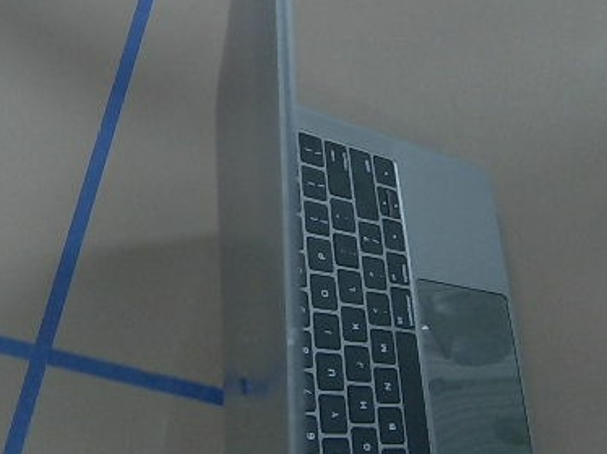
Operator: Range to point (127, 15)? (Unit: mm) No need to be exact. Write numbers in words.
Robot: Five hundred six millimetres.
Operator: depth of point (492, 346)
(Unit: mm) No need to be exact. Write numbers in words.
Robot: Four hundred ninety millimetres.
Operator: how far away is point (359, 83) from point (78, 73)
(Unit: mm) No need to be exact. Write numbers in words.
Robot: One hundred ninety-three millimetres.
